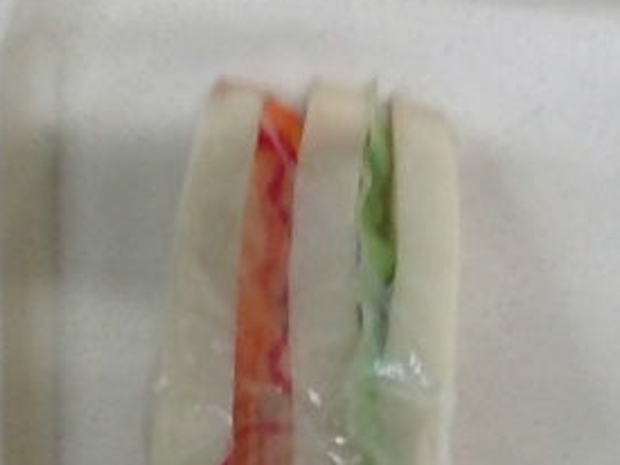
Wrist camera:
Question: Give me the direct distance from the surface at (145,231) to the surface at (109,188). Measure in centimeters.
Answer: 1.2 cm

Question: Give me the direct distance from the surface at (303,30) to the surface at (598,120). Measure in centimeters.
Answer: 6.1 cm

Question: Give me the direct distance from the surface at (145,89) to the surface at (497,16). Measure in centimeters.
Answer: 7.3 cm

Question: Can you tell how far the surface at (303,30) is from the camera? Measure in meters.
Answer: 0.180 m

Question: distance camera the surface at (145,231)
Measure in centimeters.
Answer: 19.4 cm

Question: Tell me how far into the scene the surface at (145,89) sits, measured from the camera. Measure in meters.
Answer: 0.188 m

